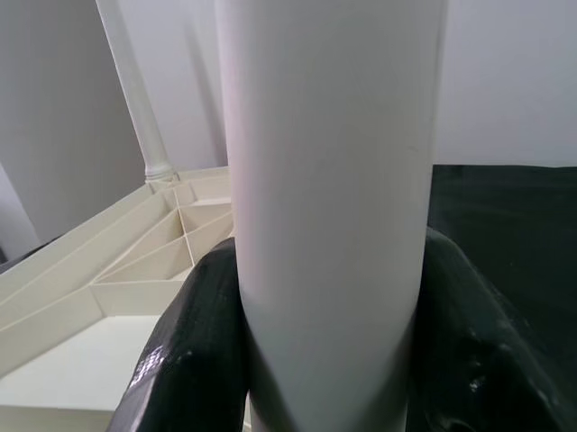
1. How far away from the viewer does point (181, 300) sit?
~62mm.
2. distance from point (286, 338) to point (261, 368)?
~9mm.
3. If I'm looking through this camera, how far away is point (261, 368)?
~65mm.
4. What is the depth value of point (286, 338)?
~61mm.
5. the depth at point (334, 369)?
~60mm.
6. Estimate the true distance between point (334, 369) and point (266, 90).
~46mm.
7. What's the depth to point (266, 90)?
~55mm.
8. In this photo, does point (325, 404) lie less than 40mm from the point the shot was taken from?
Nope.
